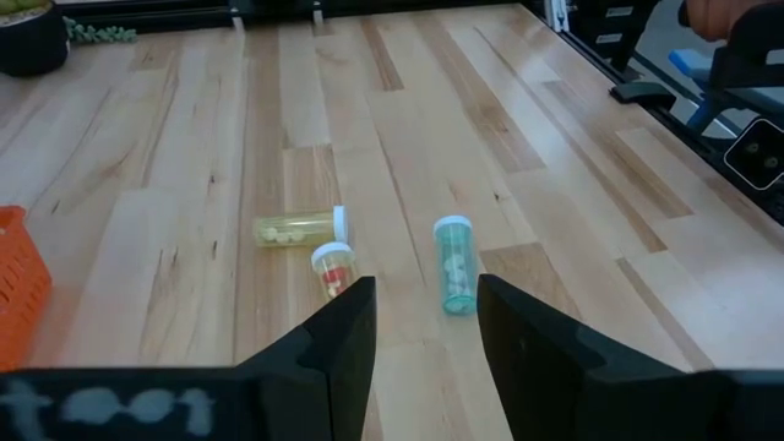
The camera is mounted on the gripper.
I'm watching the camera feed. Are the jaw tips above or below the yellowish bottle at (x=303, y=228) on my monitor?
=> below
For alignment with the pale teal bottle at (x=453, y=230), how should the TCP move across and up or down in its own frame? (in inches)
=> right 1.1 in / down 1.5 in
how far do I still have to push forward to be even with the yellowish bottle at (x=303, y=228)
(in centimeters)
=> approx. 16.4 cm
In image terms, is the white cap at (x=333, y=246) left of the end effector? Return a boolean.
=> true
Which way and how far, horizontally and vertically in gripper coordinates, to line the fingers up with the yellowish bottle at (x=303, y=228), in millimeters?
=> left 75 mm / down 42 mm
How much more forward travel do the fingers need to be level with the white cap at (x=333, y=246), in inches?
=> approx. 5.2 in
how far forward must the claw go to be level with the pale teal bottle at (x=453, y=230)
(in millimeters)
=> approx. 148 mm
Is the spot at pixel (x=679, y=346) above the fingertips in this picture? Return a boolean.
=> false
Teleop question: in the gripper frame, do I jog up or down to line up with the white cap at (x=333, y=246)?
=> down
